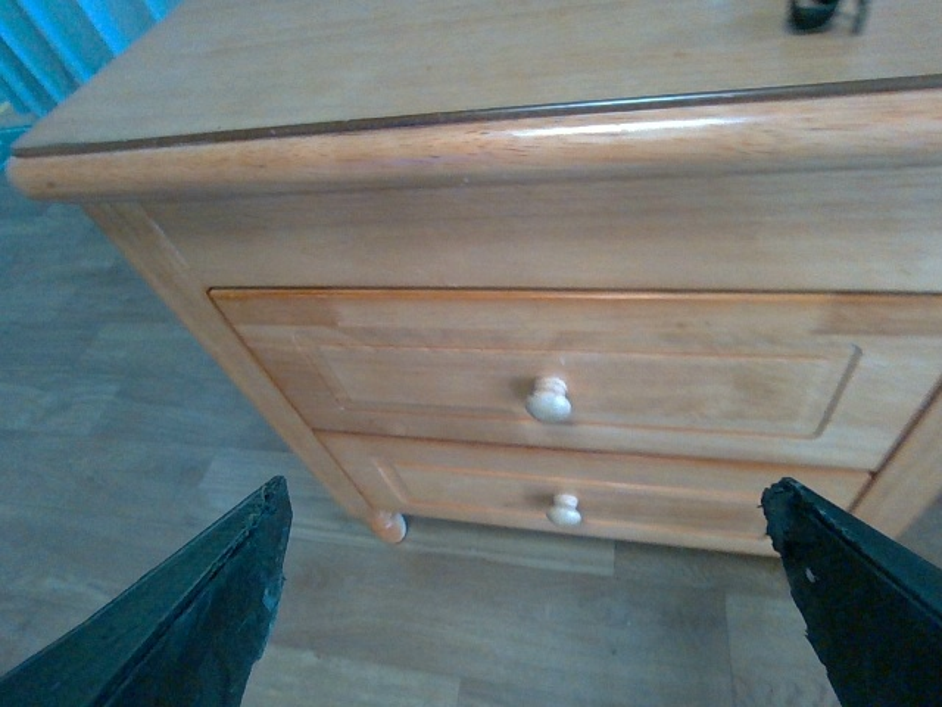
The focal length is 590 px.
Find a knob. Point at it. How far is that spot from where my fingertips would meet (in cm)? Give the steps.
Where the fingertips would meet: pixel (517, 492), depth ≈ 10.0 cm
Knob: pixel (548, 404), depth ≈ 31.2 cm
Forward = object depth - fingertip depth = 31.2 - 10.0 = 21.2 cm
Right of the fingertips ≈ 3.3 cm
Down from the fingertips ≈ 0.1 cm
Total distance = sqrt(forward^2 + right^2 + down^2) = sqrt(21.2^2 + 3.3^2 + 0.1^2) = 21.5 cm
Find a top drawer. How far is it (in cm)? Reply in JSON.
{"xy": [792, 379], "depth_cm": 28.3}
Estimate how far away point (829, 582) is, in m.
0.09
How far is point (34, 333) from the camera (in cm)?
100.6
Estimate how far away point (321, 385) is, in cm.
38.3
